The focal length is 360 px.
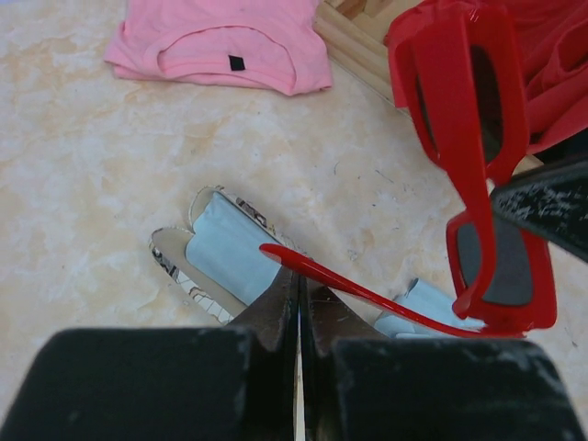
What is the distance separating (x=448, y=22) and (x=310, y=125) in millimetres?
293

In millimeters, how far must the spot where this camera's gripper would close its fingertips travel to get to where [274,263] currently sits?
189

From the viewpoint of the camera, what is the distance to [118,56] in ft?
1.249

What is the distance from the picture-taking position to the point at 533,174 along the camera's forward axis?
14.4cm

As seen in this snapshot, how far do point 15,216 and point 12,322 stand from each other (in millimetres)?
98

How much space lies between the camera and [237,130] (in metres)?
0.396

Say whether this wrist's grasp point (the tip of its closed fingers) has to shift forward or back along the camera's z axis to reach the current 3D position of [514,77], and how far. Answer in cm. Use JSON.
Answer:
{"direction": "back", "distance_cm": 1.9}

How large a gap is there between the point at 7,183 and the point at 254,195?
23.5 centimetres

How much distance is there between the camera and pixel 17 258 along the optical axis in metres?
0.319

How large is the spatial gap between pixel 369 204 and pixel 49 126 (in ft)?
1.131

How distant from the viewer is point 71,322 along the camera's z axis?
0.307 metres

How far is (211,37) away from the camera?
41.3 centimetres

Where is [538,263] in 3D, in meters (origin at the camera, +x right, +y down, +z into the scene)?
(0.106, 0.019, 0.156)

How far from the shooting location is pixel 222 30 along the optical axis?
41.7 centimetres

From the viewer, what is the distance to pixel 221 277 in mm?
330

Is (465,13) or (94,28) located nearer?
(465,13)

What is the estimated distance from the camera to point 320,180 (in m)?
0.389

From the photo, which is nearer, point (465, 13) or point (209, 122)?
point (465, 13)

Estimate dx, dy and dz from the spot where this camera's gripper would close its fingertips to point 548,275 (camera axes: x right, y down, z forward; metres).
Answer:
(0.110, 0.005, 0.008)

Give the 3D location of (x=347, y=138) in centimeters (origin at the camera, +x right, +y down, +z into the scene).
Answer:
(5.6, -9.5, 41.3)

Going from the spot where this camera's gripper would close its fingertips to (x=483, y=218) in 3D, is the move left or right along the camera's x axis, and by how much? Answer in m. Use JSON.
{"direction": "right", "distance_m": 0.075}

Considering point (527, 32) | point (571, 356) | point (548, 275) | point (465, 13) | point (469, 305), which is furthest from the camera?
point (527, 32)

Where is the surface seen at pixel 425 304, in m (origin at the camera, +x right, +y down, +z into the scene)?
(0.126, 0.083, 0.354)

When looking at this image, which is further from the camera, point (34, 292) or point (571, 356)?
point (571, 356)

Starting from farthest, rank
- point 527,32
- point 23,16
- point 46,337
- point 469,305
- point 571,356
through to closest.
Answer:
point 527,32
point 23,16
point 571,356
point 46,337
point 469,305

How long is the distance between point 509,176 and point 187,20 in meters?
0.408

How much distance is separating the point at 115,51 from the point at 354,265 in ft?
1.114
